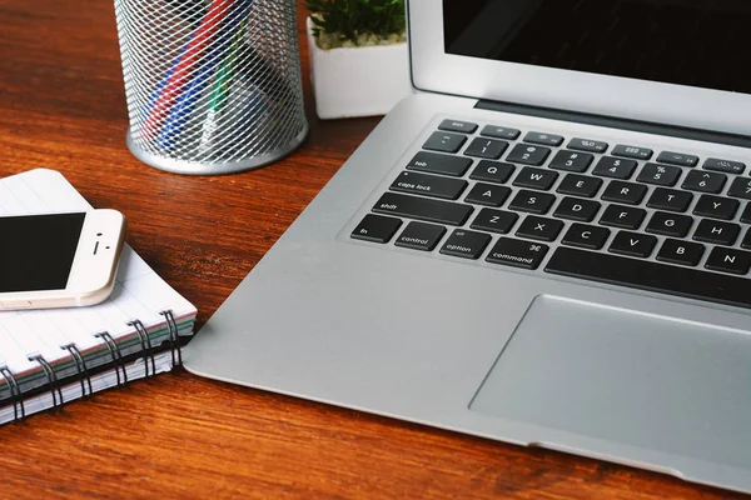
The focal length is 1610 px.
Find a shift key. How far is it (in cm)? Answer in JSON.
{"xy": [423, 209], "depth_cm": 67.1}
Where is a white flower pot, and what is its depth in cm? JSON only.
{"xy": [358, 79], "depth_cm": 77.0}
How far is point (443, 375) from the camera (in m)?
0.59
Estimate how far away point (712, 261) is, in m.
0.63
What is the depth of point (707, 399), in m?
0.58
